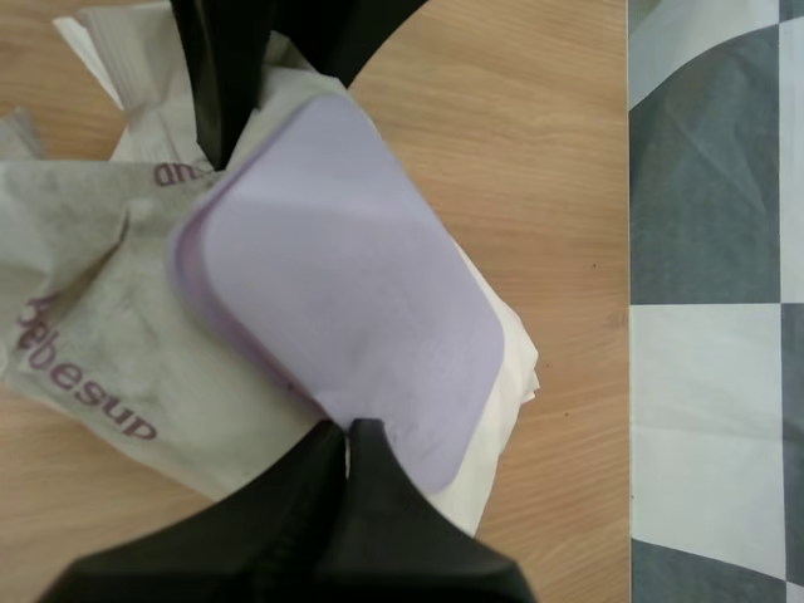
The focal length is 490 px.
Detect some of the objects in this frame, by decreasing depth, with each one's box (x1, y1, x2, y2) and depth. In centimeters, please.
- checkered cloth: [629, 0, 804, 603], 29.1 cm
- white paper bag: [0, 68, 538, 533], 11.6 cm
- lavender plastic lid: [170, 95, 504, 492], 11.5 cm

